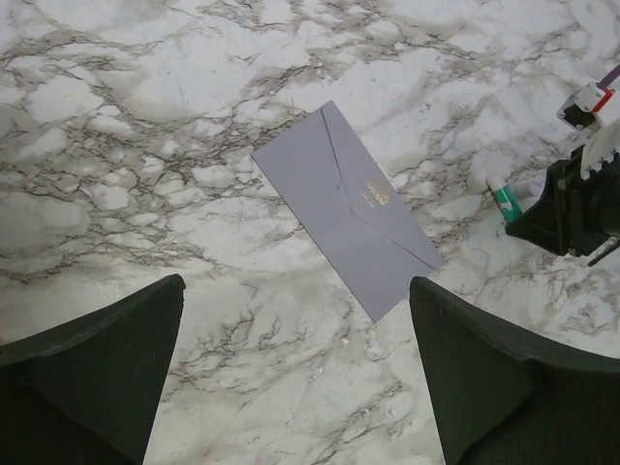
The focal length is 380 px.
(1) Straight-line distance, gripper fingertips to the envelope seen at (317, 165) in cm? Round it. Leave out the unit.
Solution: 27
